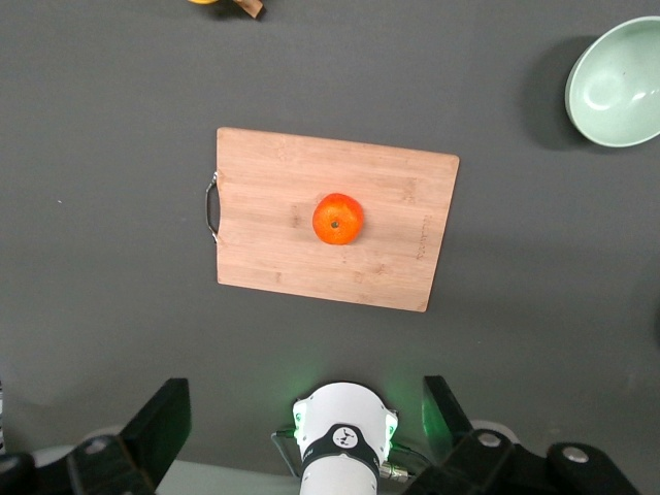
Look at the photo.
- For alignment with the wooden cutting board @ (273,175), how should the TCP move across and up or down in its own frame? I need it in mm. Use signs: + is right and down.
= -73, -133
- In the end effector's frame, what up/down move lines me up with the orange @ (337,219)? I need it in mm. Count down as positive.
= -73
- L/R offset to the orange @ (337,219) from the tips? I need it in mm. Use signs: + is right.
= 16
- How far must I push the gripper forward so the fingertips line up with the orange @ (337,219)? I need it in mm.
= 358
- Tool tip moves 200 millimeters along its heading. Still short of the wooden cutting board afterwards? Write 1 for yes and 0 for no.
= 1
